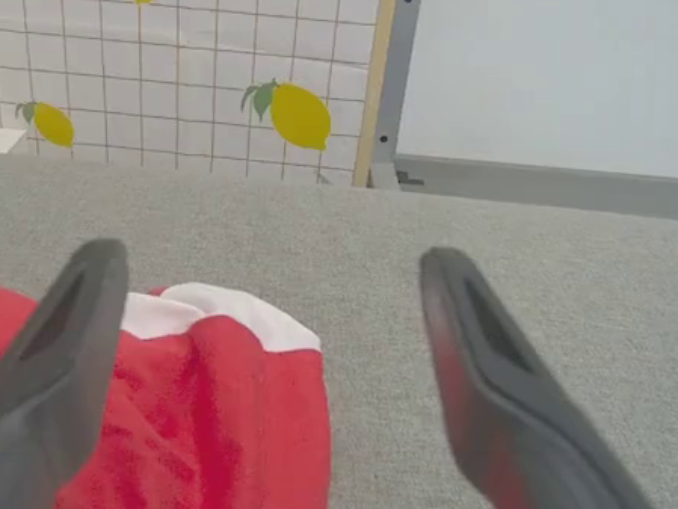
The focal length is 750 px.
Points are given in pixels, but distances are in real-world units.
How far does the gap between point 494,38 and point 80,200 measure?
805 mm

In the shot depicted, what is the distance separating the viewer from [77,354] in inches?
3.21

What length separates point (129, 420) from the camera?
22.5cm

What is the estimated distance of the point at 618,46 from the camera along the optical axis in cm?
109.1

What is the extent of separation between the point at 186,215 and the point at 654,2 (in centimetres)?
88.3

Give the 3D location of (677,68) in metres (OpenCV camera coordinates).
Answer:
(0.480, -0.267, 1.111)

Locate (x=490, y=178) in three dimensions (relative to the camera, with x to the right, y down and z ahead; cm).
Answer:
(23.6, -12.0, 121.3)

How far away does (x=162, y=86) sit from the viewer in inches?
36.94

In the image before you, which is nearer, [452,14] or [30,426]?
[30,426]

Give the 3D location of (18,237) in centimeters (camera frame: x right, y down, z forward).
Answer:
(-16.7, -0.8, 37.5)

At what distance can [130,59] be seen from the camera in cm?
91.7

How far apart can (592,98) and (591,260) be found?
769 mm

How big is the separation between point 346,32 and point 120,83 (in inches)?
11.80

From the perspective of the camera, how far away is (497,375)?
85 mm

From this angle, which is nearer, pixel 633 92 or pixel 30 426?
pixel 30 426

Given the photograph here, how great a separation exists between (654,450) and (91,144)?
82.8 cm

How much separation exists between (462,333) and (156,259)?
0.302m

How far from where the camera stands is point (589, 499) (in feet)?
0.238

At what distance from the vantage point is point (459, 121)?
115.3 centimetres

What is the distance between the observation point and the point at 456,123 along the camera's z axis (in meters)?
1.153
